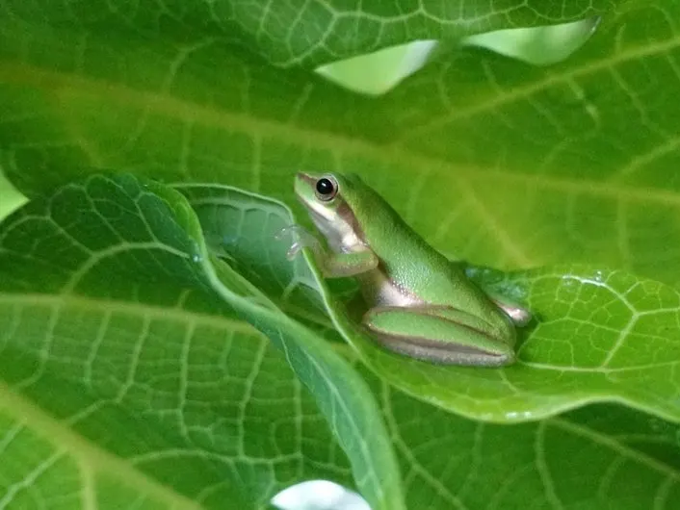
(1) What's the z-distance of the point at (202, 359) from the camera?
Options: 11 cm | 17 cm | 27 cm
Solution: 11 cm
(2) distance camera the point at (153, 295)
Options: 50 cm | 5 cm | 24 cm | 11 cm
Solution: 11 cm
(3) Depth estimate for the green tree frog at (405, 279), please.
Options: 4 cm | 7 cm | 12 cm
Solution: 12 cm
